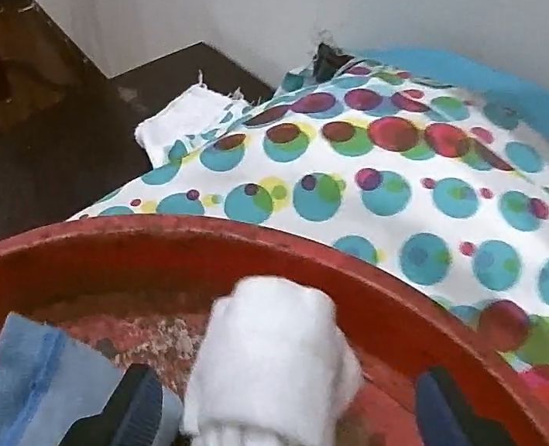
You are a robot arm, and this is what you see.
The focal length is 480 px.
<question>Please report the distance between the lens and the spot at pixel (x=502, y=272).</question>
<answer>I'd say 19.8 centimeters.</answer>
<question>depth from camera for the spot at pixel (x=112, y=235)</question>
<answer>It's about 18.3 centimeters away.</answer>
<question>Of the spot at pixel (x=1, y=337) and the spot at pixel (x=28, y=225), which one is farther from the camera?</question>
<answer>The spot at pixel (x=28, y=225), it's more distant.</answer>
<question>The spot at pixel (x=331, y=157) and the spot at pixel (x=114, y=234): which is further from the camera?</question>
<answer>Looks like the spot at pixel (x=331, y=157).</answer>
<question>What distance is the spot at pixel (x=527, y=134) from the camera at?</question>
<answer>The spot at pixel (x=527, y=134) sits about 24.8 centimeters away.</answer>
